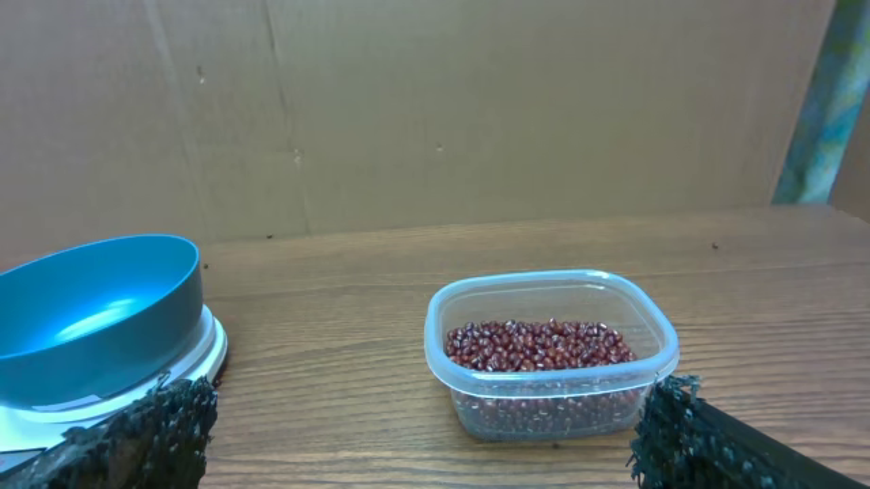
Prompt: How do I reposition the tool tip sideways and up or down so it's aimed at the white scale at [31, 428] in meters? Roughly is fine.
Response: 0.28 left, 0.17 down

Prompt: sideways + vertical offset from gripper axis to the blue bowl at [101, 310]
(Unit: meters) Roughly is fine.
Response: 0.30 left, 0.15 down

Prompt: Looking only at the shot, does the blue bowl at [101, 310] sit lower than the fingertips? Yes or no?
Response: no

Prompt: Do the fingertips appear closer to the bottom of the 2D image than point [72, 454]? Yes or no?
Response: no

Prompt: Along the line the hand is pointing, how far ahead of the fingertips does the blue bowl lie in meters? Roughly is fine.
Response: 0.26

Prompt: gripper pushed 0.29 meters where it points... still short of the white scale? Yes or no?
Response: no

